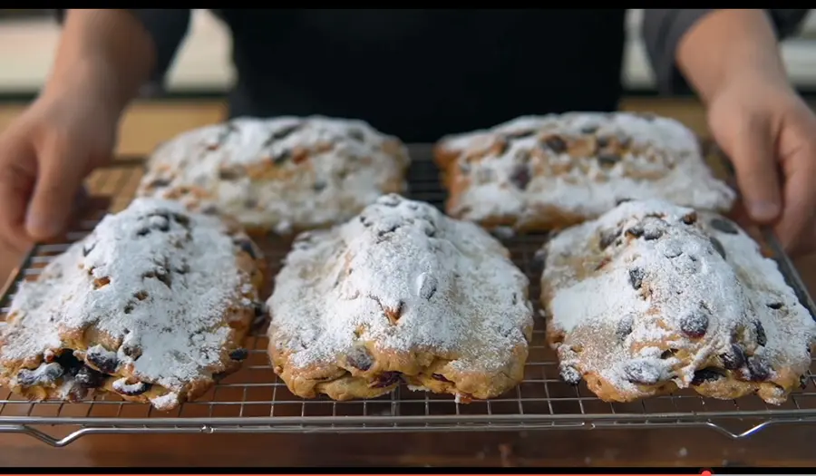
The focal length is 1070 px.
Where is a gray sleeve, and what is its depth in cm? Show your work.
Position in the image: (675, 30)
Opposite edges: (647, 50), (809, 10)
Size in pixels = √((809 - 647)² + (50 - 10)²) = 167 px
Real size ≈ 11.5 cm
Distance from the camera = focal length · real size / size in pixels = 1070 · 11.5 / 167 = 73.7 cm
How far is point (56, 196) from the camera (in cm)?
63.3
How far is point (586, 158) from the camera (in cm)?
66.9
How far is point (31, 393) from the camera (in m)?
0.55
